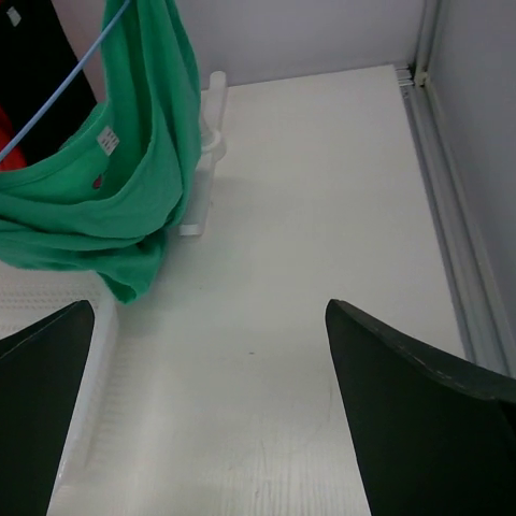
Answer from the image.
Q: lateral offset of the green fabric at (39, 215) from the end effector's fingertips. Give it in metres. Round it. Left by 0.12 metres.
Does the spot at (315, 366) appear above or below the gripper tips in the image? Below.
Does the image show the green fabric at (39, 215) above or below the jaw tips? Above.
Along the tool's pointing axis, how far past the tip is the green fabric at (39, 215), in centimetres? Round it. About 13 centimetres.
